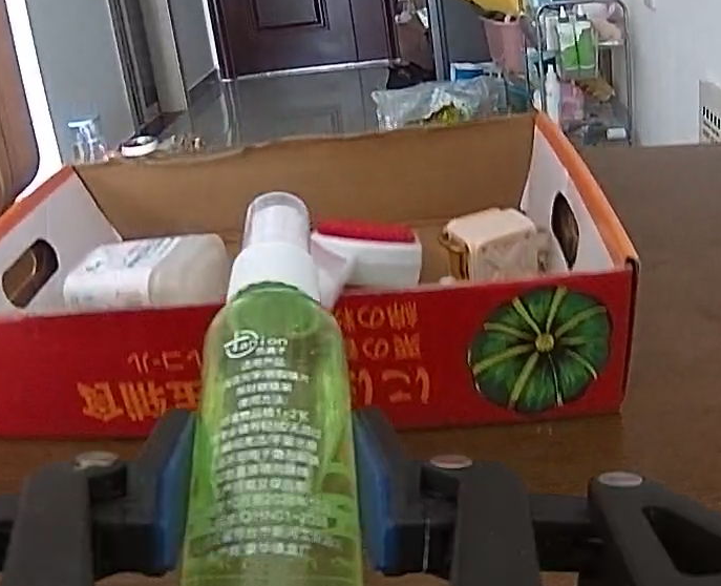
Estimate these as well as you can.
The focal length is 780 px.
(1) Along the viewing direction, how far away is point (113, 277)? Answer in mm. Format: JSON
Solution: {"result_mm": 401}
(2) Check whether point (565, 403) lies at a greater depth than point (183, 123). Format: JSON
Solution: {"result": false}
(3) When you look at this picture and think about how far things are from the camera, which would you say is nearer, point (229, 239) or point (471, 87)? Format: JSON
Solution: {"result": "point (229, 239)"}
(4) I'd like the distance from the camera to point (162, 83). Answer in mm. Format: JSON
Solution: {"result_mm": 3980}
